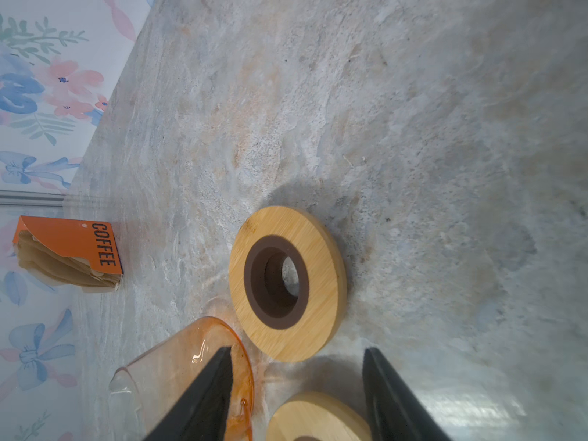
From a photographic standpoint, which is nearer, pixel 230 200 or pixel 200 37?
pixel 230 200

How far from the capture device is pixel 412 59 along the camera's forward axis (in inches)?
5.59

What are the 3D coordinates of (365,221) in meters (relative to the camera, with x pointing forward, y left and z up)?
(0.161, -0.046, -0.001)

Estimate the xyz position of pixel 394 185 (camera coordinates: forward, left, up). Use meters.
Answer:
(0.149, -0.060, 0.020)

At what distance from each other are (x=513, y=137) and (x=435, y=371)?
0.12m

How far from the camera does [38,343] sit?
643mm

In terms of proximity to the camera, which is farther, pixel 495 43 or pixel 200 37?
pixel 200 37

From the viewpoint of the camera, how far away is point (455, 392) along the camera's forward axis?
0.13 metres

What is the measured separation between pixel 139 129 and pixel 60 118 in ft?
0.98

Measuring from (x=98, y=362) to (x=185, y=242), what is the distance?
1.379ft

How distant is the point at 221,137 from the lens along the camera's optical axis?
0.840ft

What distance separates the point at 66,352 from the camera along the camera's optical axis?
67.3 centimetres

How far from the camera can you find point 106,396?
0.47 m

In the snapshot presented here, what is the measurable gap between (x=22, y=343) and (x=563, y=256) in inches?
38.68

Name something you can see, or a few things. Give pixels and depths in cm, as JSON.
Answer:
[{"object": "coffee filter", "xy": [61, 269], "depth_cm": 39.2}, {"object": "orange carton", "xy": [74, 238], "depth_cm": 40.1}]

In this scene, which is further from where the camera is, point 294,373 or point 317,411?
point 294,373

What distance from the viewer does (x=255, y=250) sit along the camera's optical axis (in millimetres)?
187

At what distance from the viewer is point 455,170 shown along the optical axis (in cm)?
12.9
